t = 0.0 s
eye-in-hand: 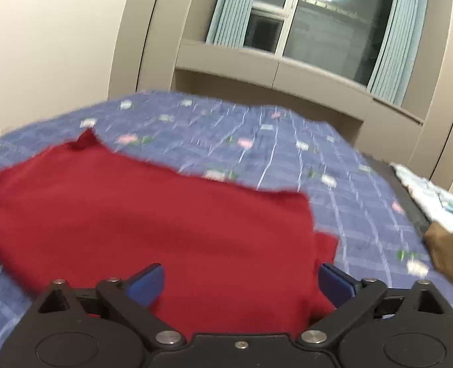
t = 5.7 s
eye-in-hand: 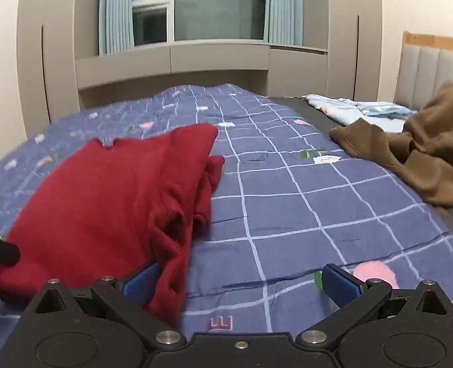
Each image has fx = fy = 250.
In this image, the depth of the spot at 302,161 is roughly 34 cm.
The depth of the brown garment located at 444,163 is 31 cm.
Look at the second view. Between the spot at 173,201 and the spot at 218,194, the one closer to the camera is the spot at 173,201.
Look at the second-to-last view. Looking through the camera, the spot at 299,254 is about 21 cm away.
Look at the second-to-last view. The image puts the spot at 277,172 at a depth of 46 cm.
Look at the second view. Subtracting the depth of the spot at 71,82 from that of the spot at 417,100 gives -30 cm.
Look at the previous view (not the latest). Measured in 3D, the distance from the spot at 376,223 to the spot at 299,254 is 24 cm.
